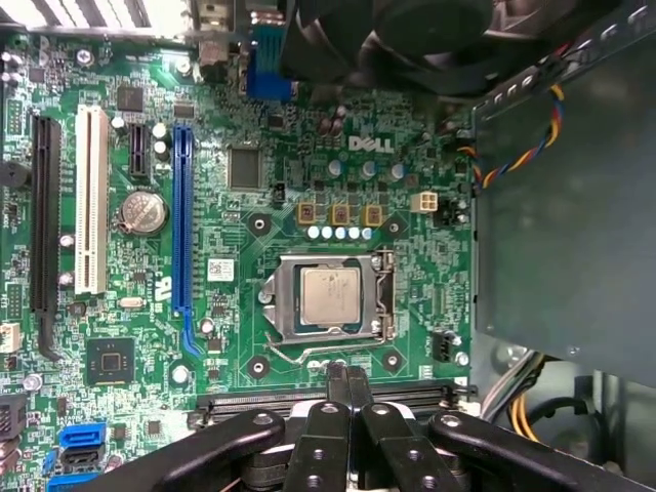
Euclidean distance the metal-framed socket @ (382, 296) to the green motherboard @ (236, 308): 8.1 cm
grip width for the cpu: 3.3 cm
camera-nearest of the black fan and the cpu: the black fan
